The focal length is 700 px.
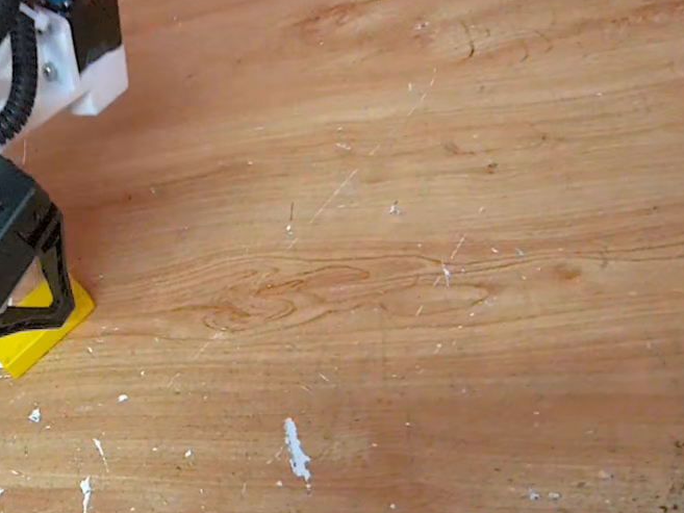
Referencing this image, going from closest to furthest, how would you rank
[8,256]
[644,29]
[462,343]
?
[8,256] < [462,343] < [644,29]

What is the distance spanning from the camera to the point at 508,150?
1.291ft

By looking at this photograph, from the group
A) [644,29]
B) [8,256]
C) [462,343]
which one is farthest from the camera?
[644,29]

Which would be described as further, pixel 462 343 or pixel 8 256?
pixel 462 343

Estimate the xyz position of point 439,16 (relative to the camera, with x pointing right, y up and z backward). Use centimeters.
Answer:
(4.6, 12.4, -45.3)

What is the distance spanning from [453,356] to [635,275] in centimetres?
7.8

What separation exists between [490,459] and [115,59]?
22.7 cm

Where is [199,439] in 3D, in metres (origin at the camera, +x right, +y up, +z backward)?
(-0.067, -0.080, -0.323)

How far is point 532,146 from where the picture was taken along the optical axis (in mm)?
393

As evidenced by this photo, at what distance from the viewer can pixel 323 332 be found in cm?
34.8

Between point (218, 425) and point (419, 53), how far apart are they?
0.752 feet

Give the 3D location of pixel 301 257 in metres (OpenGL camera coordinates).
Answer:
(-0.024, -0.001, -0.374)

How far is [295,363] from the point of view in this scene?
341 mm

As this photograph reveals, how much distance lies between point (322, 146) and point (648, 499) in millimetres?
219

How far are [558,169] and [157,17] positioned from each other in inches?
11.02

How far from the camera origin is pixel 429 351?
33.8 centimetres

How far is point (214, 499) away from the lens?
307mm

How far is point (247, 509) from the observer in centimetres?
30.3

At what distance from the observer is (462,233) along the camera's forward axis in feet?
1.21

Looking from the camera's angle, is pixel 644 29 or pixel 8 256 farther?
pixel 644 29

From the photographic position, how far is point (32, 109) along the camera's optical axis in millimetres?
262

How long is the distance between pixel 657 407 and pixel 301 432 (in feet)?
0.44
